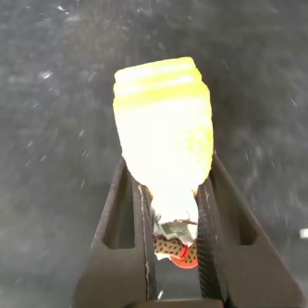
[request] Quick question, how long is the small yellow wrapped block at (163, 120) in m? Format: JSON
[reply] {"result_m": 0.049}
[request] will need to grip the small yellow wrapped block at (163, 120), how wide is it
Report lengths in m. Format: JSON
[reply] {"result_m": 0.027}
